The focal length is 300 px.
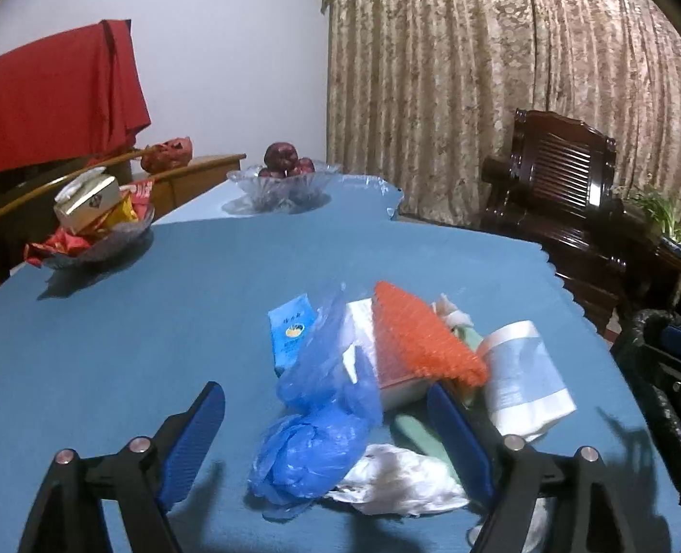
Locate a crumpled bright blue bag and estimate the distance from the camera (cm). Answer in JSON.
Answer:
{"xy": [321, 432], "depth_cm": 12.5}

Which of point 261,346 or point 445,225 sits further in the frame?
point 445,225

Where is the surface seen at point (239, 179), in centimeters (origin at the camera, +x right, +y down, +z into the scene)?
(-22.4, -22.2, 61.3)

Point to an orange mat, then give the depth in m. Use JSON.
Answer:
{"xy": [418, 336], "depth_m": 0.180}

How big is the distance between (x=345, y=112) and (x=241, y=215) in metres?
2.057

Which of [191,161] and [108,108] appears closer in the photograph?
[108,108]

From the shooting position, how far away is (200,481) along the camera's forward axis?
14.2cm

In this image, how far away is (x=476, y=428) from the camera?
74 mm

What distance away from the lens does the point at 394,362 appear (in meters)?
0.205

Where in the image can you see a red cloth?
[37, 100]

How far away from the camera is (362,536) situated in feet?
0.388

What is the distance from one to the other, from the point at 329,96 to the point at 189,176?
1685 millimetres

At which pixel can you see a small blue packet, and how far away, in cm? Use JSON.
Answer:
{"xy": [290, 329], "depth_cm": 28.0}

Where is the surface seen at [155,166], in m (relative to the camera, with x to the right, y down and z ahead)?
(-0.825, -0.521, 1.084)

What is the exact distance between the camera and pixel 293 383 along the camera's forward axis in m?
0.142

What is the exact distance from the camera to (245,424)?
18.7cm

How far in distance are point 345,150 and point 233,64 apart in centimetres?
122.1

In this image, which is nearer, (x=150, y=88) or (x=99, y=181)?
(x=99, y=181)

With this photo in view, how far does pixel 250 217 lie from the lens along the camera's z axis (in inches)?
21.68

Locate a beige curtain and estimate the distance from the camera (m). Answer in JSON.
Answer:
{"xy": [495, 81], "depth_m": 1.456}

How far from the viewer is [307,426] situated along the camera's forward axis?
0.423 feet

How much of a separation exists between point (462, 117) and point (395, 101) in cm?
52.8
